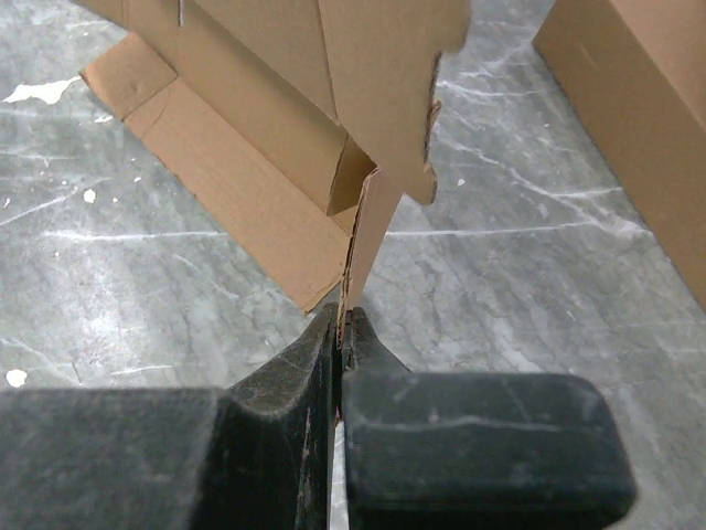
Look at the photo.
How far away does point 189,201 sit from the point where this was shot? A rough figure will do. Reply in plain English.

The distance between the camera and point 189,201 comes out to 26 centimeters.

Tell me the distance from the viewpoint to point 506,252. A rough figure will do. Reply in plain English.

In camera coordinates, point 506,252 has a depth of 26 centimeters.

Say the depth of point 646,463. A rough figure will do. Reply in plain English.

The camera depth at point 646,463 is 23 centimeters.

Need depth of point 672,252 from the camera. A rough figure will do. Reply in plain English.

From the viewpoint of this photo, point 672,252 is 26 centimeters away.

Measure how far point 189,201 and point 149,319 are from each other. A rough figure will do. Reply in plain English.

The Euclidean distance from point 189,201 to point 149,319 measures 7 centimeters.

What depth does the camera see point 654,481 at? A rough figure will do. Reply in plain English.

In camera coordinates, point 654,481 has a depth of 23 centimeters.

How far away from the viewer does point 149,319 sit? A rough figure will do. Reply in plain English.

Point 149,319 sits 24 centimeters from the camera.

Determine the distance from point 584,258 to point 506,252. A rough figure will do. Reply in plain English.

Measured point to point, point 584,258 and point 506,252 are 5 centimeters apart.

